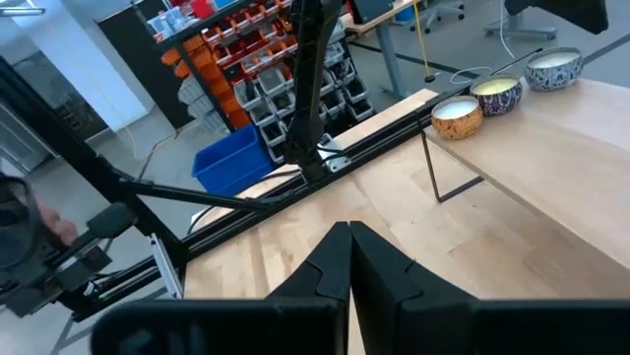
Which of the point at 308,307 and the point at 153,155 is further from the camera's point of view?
the point at 153,155

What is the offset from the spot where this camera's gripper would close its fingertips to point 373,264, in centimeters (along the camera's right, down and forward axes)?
(0.3, 0.1, -3.6)

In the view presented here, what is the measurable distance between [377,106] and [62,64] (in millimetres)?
4228

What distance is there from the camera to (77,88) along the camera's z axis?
4.32m

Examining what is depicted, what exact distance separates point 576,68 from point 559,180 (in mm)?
188

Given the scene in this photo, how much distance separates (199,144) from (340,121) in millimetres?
1957

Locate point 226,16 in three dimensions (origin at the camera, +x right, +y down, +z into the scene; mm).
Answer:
(-560, -1023, 1982)

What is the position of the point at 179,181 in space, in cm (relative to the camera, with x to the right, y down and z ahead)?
(-130.5, 2.1, 303.1)

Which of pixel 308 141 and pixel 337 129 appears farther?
pixel 337 129

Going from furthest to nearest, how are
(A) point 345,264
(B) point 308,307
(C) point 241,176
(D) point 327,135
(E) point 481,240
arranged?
(C) point 241,176 → (D) point 327,135 → (E) point 481,240 → (A) point 345,264 → (B) point 308,307

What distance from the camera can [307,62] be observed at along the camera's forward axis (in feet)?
1.75

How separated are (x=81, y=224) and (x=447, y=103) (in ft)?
12.47

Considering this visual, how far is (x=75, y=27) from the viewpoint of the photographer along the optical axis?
3.99m

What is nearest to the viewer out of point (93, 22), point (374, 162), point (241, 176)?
point (374, 162)

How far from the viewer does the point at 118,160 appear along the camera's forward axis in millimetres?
4515

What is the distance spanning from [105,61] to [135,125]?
104.9 cm

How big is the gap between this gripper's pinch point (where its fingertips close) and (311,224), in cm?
54.3

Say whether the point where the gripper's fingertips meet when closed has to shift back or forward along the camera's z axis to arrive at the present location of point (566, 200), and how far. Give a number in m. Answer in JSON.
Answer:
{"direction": "forward", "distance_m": 0.181}

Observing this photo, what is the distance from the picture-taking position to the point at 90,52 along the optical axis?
4138mm

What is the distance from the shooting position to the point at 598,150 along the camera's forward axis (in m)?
0.32

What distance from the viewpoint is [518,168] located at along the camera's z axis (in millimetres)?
344

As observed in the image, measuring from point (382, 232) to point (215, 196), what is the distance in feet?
1.17

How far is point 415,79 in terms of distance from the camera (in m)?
2.92

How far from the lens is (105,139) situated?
5.17 metres

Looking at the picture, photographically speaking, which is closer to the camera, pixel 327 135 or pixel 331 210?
pixel 331 210

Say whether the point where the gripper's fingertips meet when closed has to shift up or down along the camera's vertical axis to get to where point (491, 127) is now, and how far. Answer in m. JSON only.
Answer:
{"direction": "up", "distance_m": 0.086}

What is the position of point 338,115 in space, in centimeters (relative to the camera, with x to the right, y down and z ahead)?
(16.3, -47.7, 238.4)
